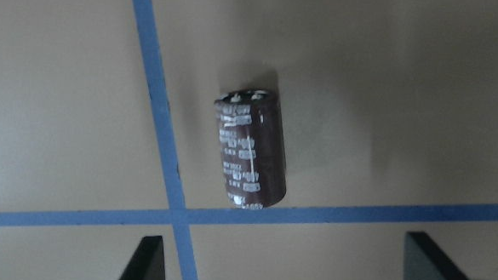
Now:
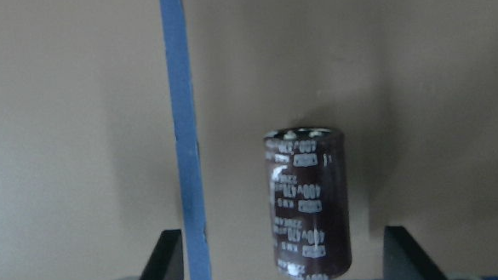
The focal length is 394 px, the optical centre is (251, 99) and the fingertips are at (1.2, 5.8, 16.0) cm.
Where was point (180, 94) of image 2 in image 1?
[152, 62]
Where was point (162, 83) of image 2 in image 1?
[136, 53]
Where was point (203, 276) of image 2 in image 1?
[179, 203]
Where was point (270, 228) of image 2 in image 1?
[221, 169]
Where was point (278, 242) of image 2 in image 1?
[227, 180]
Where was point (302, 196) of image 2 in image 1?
[241, 147]
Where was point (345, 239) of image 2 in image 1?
[275, 178]
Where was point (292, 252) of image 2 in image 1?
[236, 187]
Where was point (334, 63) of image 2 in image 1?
[275, 36]
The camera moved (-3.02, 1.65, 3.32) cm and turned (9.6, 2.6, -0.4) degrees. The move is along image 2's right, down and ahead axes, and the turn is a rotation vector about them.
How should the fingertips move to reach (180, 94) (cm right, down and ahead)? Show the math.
Same point in image 1: (152, 62)
Lens distortion: small
With the camera's turn undone = (152, 62) rotated by (-9.6, -2.6, 0.4) degrees = (133, 127)
Shift in x = 133 - 180 = -47 px
Pixels from centre = 133 - 251 = -118 px
Depth = (focal length * move right - pixels from centre * move ahead) / shift = (394 * (-3.02) - (-118) * 3.32) / (-47) = (-1189.88 - (-391.76)) / (-47) = -798.12 / (-47) = 17.0 cm
Right of the camera = (x - centre x) * depth / focal length = (180 - 251) * 17.0 / 394 = -3.1 cm
Down from the camera = (y - centre y) * depth / focal length = (94 - 99) * 17.0 / 394 = -0.2 cm
From the fingertips = (right, down, depth) - fingertips = (-3.1, -0.2, 17.0) - (1.2, 5.8, 16.0) = (-4.3, -6.0, 1.0) cm
Between the fingers? no
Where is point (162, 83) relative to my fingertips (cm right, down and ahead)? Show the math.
Same point in image 1: (136, 53)
Lens distortion: small
With the camera's turn undone = (136, 53) rotated by (-9.6, -2.6, 0.4) degrees = (117, 118)
Shift in x = 117 - 162 = -45 px
Pixels from centre = 117 - 251 = -134 px
Depth = (focal length * move right - pixels from centre * move ahead) / shift = (394 * (-3.02) - (-134) * 3.32) / (-45) = (-1189.88 - (-444.88)) / (-45) = -745 / (-45) = 16.6 cm
Right of the camera = (x - centre x) * depth / focal length = (162 - 251) * 16.6 / 394 = -3.7 cm
Down from the camera = (y - centre y) * depth / focal length = (83 - 99) * 16.6 / 394 = -0.7 cm
From the fingertips = (right, down, depth) - fingertips = (-3.7, -0.7, 16.6) - (1.2, 5.8, 16.0) = (-4.9, -6.5, 0.6) cm
Between the fingers? no
